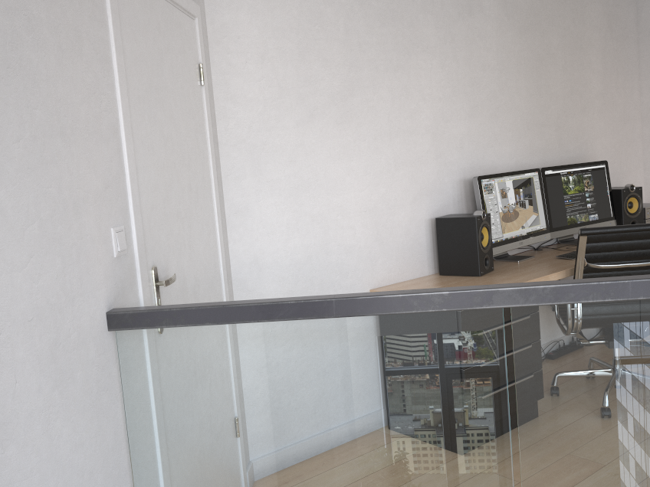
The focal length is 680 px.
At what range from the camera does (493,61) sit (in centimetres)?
419

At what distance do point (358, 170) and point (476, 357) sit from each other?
1960 mm

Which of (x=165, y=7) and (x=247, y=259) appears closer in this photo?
(x=165, y=7)

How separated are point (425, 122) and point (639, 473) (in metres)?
2.49

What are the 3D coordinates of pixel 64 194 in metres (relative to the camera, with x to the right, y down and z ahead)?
(-0.61, -0.12, 1.57)

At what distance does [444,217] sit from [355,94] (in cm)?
85

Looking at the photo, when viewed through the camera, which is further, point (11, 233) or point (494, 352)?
point (494, 352)

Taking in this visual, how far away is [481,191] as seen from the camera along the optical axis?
390cm

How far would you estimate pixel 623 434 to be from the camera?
167 centimetres

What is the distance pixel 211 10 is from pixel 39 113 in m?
1.65

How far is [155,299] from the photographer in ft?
6.85

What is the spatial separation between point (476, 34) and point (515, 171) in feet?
2.96

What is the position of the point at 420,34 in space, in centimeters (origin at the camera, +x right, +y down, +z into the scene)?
(53, -116, 377)

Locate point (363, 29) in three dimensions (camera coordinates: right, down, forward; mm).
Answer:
(201, -1112, 3508)

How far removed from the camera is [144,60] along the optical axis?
7.02ft

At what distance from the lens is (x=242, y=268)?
3098 millimetres

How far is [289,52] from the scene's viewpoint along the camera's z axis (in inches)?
127

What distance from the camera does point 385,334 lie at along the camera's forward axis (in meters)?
1.70

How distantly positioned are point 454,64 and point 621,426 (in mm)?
2737

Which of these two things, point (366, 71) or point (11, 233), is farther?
point (366, 71)

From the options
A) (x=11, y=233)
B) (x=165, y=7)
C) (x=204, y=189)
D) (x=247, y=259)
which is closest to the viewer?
(x=11, y=233)

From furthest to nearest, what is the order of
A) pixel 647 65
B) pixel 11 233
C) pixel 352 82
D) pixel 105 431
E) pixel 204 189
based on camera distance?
pixel 647 65 → pixel 352 82 → pixel 204 189 → pixel 105 431 → pixel 11 233

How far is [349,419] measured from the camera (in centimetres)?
174
